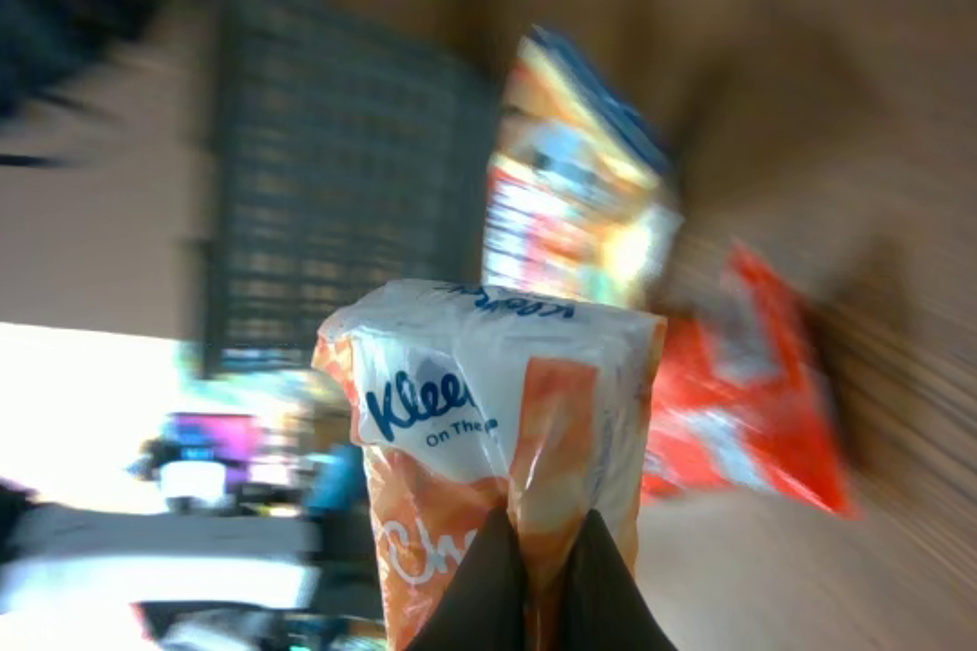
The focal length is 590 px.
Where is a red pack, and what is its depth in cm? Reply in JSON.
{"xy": [740, 416], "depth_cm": 23.4}
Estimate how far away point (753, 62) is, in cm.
30.1
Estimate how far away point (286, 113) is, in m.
0.54
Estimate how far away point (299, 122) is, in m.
0.55
